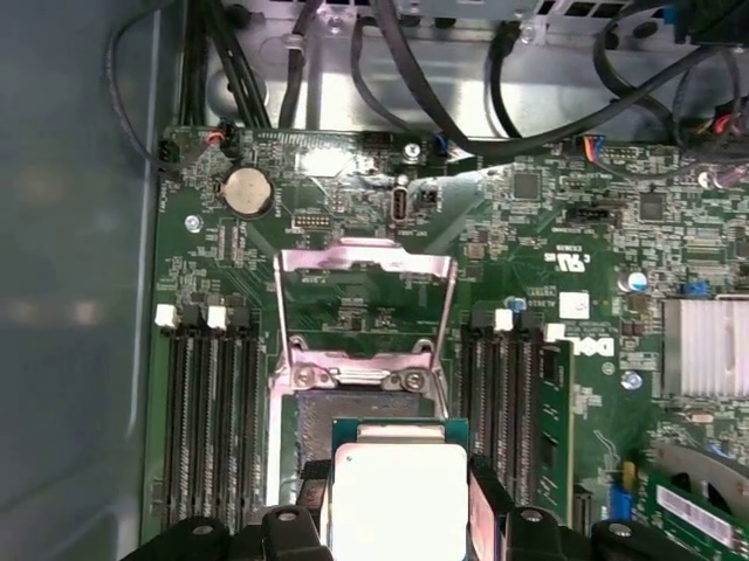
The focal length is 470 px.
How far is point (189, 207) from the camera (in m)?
0.203
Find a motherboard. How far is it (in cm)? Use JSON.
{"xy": [357, 275], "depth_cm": 20.4}
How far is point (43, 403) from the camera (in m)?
0.136
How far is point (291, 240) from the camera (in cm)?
20.4
